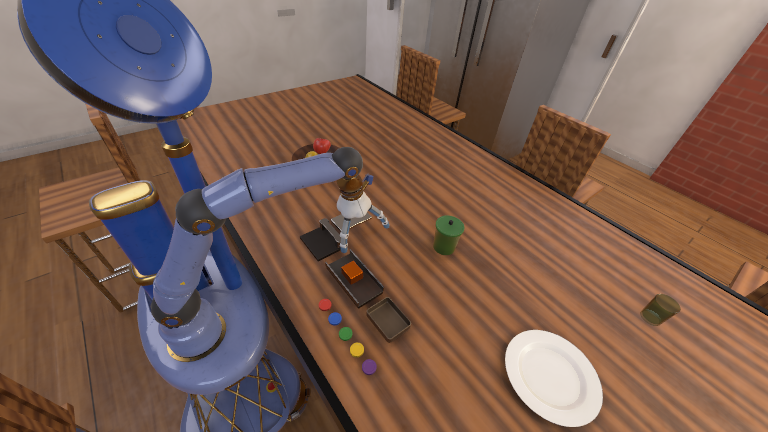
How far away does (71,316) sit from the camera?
1872mm

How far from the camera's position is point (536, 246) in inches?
51.05

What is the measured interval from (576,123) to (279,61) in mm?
3448

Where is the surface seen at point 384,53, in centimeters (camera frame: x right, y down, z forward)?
(0.5, -171.3, 344.3)

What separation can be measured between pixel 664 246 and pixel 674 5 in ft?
6.748

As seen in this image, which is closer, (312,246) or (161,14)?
(161,14)

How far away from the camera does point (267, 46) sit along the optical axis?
3.697 meters

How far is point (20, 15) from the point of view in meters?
0.492

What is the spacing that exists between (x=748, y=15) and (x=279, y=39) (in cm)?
419.3

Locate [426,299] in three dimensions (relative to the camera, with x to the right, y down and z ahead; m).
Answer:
(0.141, 0.277, 1.084)

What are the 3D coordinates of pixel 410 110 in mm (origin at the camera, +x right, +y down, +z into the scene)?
(172, -686, 2125)

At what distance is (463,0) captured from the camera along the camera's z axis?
8.729 feet

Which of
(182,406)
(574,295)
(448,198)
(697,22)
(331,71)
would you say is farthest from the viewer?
(331,71)

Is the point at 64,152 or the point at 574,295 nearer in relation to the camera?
the point at 574,295

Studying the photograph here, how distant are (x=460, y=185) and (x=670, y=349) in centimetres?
94.2

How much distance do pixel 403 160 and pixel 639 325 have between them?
1157mm

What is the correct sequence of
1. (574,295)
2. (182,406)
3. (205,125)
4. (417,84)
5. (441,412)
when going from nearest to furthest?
(441,412) → (574,295) → (182,406) → (205,125) → (417,84)

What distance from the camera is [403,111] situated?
82.97 inches

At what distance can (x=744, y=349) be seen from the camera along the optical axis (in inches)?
40.39

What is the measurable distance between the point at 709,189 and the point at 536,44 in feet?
7.062

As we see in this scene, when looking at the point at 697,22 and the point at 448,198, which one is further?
the point at 697,22

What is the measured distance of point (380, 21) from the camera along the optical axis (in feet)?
10.855

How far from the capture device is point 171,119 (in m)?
0.644
